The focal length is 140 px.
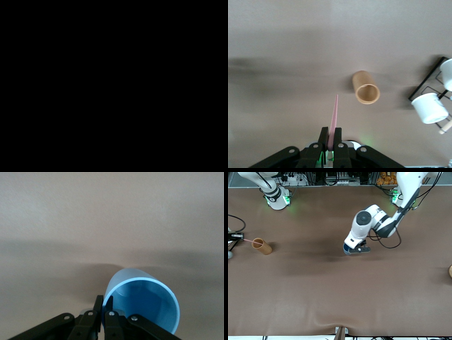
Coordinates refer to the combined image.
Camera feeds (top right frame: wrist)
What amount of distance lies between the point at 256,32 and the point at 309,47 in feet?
0.63

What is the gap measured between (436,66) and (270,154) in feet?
3.16

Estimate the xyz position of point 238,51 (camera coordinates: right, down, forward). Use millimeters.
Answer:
(-390, -124, 508)

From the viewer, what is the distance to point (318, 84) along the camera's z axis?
0.58 m

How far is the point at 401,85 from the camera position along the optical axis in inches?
23.36

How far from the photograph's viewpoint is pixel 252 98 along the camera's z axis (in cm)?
60.3

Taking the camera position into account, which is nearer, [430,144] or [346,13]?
[346,13]

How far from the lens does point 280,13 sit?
1.498 ft

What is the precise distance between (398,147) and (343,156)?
0.82 meters

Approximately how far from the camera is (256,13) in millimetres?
454

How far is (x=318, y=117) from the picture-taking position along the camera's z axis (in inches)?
26.08

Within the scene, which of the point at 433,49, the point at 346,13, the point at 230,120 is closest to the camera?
the point at 346,13

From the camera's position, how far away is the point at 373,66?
55.1 cm

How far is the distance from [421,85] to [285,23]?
1.956 ft

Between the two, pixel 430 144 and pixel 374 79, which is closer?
pixel 374 79

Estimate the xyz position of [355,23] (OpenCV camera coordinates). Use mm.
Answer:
(53, -216, 476)

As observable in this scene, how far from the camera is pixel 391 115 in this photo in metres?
0.67
